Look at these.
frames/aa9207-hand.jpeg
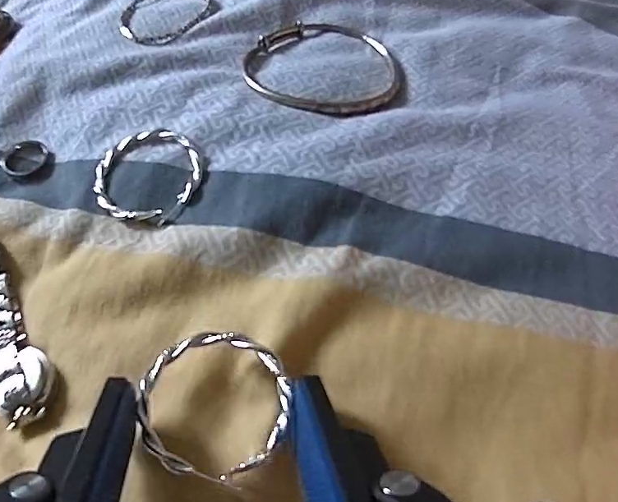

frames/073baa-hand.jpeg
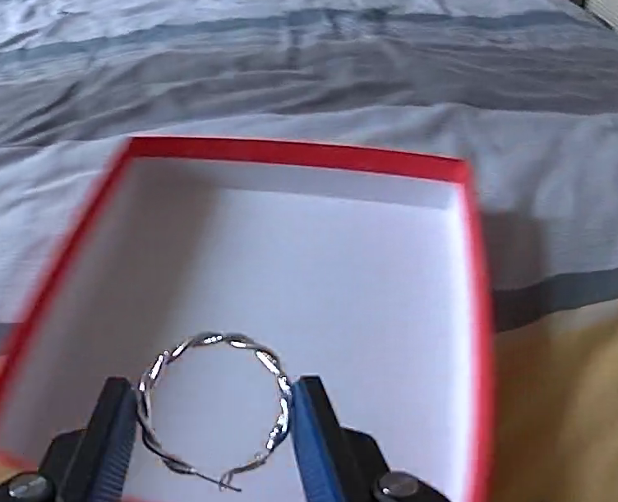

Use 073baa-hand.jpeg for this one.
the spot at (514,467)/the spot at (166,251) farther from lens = The spot at (166,251).
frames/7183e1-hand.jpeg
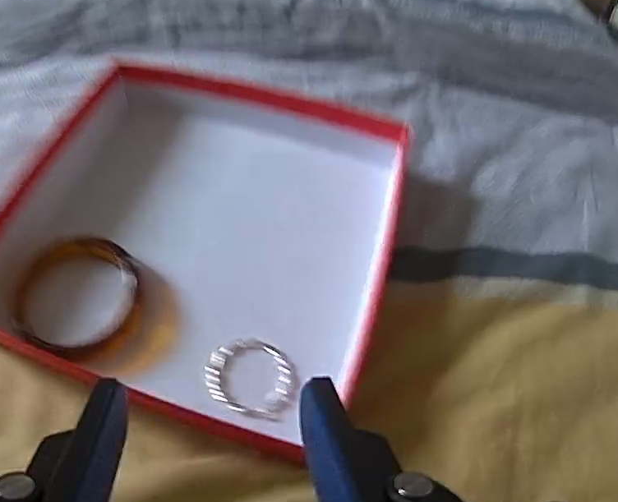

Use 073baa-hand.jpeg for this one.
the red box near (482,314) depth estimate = 211 millimetres.
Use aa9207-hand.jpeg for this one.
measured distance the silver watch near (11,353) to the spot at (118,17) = 197 millimetres.
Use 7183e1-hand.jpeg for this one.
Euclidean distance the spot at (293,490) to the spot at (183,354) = 89 millimetres.
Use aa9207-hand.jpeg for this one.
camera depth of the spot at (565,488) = 116 millimetres.
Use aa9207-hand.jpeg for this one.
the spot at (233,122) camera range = 191 millimetres.
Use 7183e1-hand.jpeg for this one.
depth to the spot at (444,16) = 527 millimetres.
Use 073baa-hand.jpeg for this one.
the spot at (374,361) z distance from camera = 239 millimetres.
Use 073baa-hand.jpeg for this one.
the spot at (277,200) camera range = 310 millimetres.
